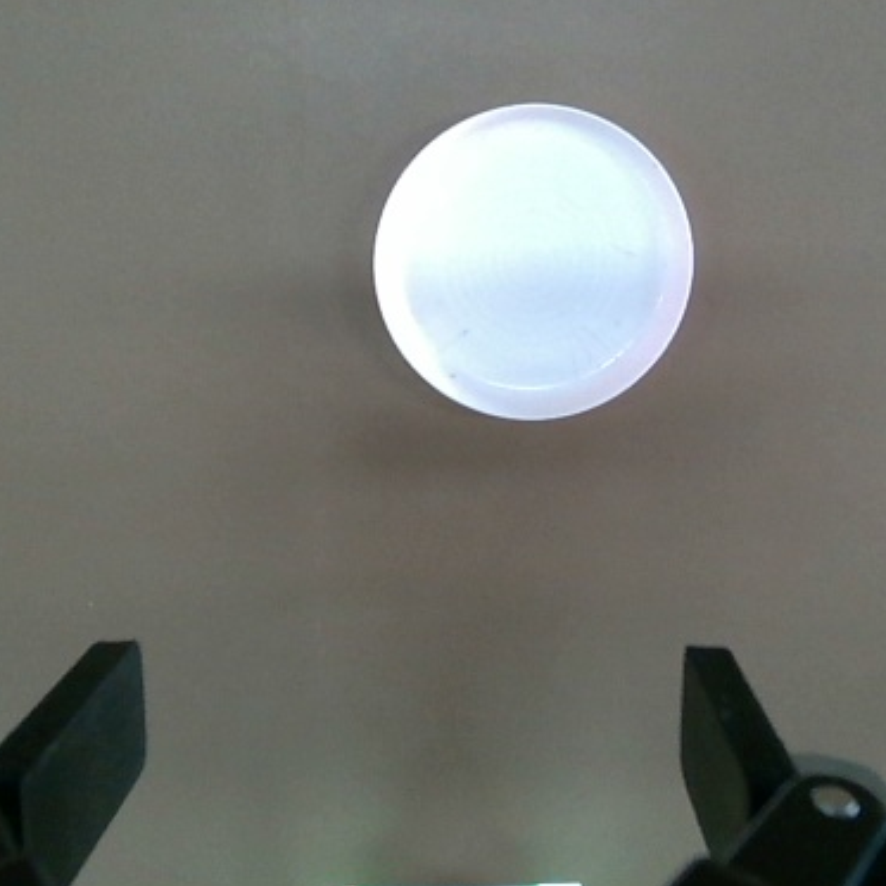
What's the image-vertical offset of the white plate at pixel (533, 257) from the gripper's line in the wrist camera in mm? No need to be exact. Answer in a sentence. -> From the hand camera's perspective, the white plate is offset from the gripper centerline by 60 mm up.
How far into the scene is the white plate, counting from the camera in mm? No need to be exact. Tell me briefly. -> The white plate sits 546 mm from the camera.
how far left-right is the white plate relative to the hand
Use mm. No need to be exact. Answer in a sentence. -> The sideways correction needed to align the end effector with the white plate is 44 mm right.
